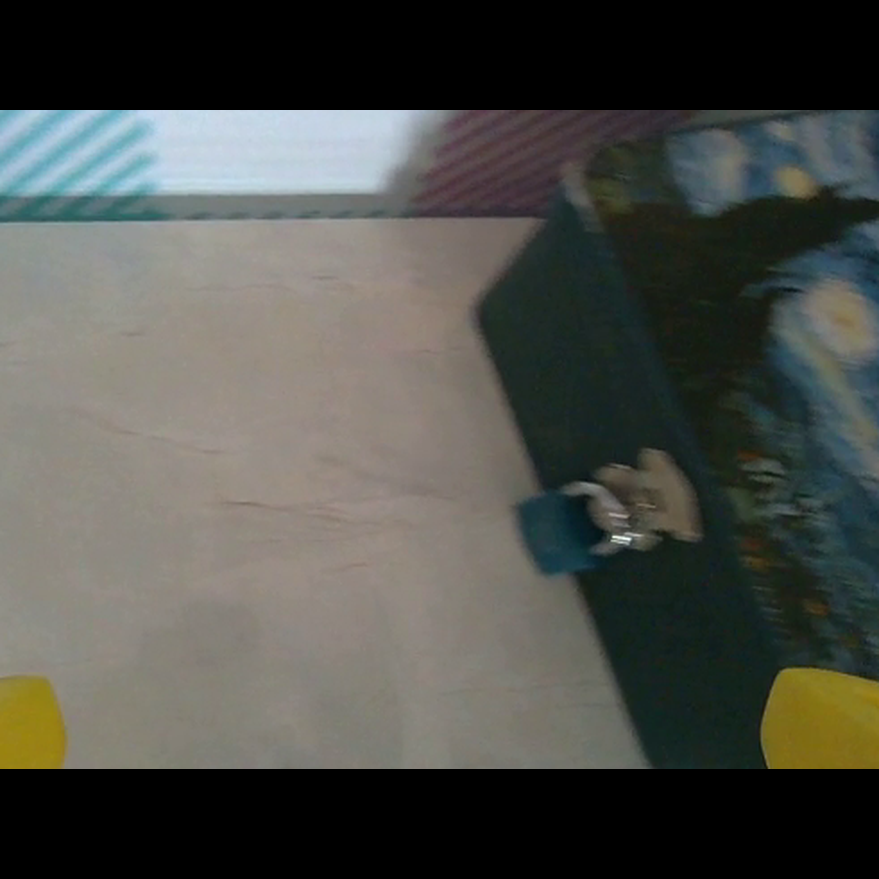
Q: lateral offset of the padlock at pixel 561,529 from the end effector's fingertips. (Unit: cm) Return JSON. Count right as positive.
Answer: {"right_cm": 4.5}
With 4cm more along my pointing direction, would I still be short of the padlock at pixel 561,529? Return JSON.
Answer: {"value": true}
